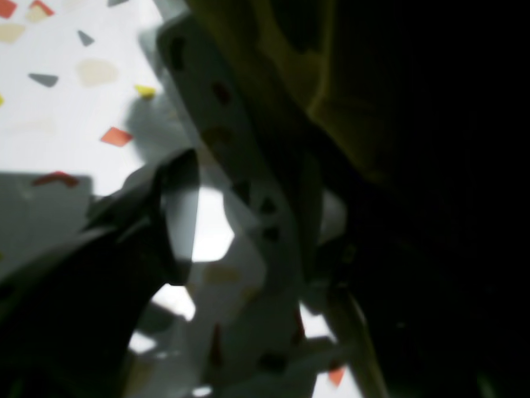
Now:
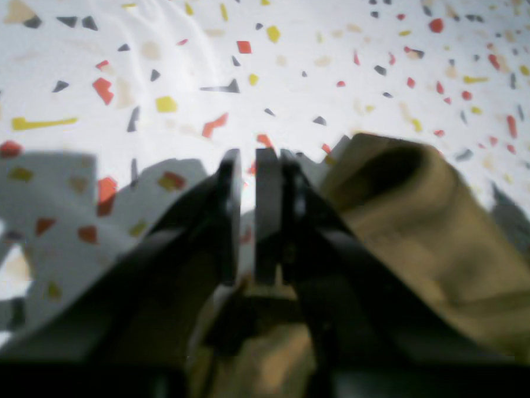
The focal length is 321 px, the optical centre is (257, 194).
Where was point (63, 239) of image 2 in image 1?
out of view
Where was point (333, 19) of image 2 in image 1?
out of view
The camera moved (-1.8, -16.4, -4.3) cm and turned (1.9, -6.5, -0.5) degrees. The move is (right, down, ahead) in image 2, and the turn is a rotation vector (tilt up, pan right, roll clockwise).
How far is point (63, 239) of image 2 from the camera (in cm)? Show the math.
In image 1: out of view, so can't triangulate
Depth ≈ 14.1 cm
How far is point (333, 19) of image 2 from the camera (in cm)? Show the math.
In image 1: out of view, so can't triangulate
Depth ≈ 21.0 cm
